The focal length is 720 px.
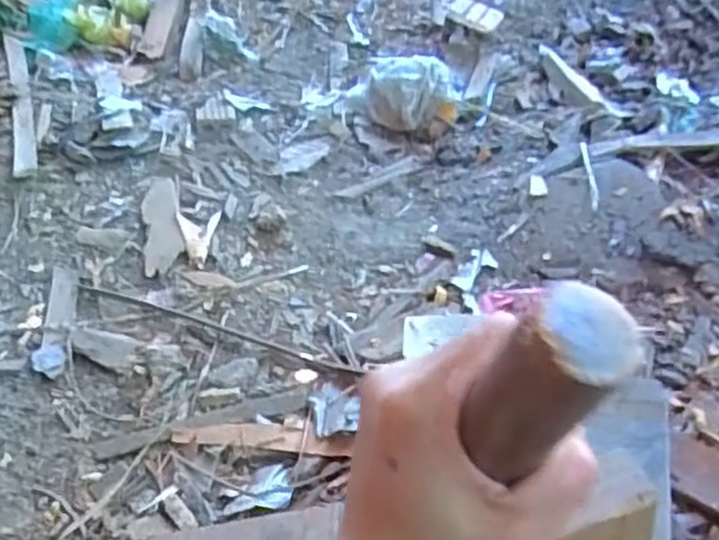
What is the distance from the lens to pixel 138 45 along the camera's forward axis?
1451 mm

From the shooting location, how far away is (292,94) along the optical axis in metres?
1.315

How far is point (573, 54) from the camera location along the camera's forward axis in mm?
1250

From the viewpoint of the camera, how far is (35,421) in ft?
2.689

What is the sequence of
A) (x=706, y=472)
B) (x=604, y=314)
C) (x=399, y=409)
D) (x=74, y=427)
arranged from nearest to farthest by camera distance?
(x=604, y=314) < (x=399, y=409) < (x=706, y=472) < (x=74, y=427)

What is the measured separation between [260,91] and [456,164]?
42.5 centimetres

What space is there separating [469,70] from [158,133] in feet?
1.787

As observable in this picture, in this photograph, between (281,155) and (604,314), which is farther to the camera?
(281,155)

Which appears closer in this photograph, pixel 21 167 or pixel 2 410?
pixel 2 410

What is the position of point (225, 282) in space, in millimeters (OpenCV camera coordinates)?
(-177, 16, 954)

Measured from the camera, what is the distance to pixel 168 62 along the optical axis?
1427 millimetres

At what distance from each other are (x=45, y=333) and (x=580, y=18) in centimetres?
105.7

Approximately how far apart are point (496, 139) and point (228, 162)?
1.408ft

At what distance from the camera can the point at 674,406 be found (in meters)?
0.742

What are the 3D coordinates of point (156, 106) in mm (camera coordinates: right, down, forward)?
(-358, -288, 1278)

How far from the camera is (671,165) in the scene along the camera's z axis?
3.312 ft

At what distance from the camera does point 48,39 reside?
4.783ft

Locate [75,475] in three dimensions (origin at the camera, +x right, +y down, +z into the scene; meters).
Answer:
(-0.297, 0.215, 0.761)

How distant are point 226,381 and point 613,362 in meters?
0.688

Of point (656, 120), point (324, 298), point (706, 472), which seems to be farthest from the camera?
point (656, 120)

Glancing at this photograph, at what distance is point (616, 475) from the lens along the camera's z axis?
41.3 centimetres

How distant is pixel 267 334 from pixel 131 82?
2.394 ft

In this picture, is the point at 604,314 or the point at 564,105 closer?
the point at 604,314
